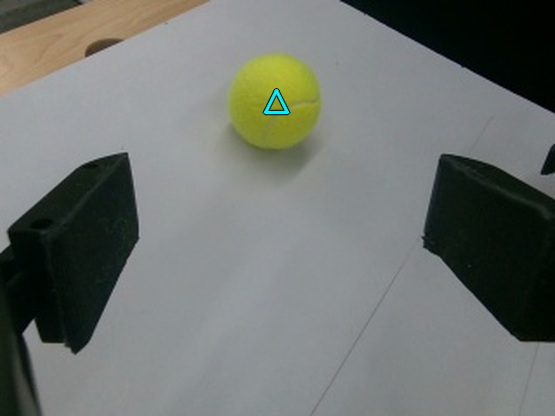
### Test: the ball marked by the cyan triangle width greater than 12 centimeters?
No.

